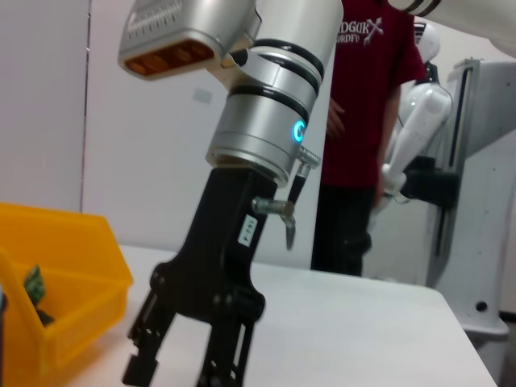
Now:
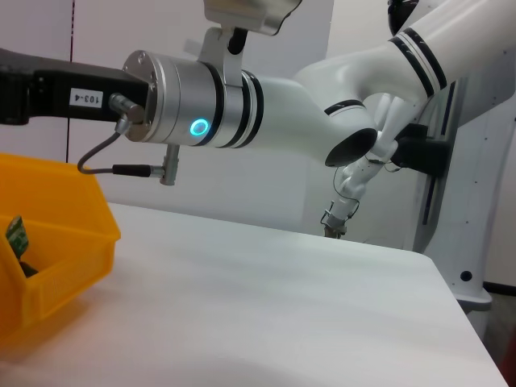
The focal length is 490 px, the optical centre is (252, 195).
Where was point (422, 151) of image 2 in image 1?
[430, 183]
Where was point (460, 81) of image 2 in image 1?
[466, 113]
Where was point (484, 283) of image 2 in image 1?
[500, 312]
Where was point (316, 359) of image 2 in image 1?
out of view
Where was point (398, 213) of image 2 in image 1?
[410, 244]
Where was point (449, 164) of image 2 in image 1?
[459, 194]
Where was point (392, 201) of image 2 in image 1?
[403, 232]
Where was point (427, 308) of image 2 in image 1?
[436, 347]
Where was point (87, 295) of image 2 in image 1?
[101, 340]
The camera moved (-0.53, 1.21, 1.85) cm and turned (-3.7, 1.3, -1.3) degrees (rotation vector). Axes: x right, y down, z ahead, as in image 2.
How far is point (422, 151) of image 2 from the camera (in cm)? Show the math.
Same point in image 1: (430, 183)
Lens distortion: small
Without the rotation = (430, 183) rotated by (3.7, -1.3, 1.3) degrees = (419, 155)
Parallax in y = 155 - 151 = 4 px, too small to triangulate
Depth by eye ≈ 189.0 cm
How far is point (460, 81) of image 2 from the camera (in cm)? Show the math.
Same point in image 1: (466, 113)
Lens distortion: small
Without the rotation = (466, 113) rotated by (3.7, -1.3, 1.3) degrees = (458, 86)
Parallax in y = 86 - 81 = 5 px, too small to triangulate
Depth by eye ≈ 185.7 cm
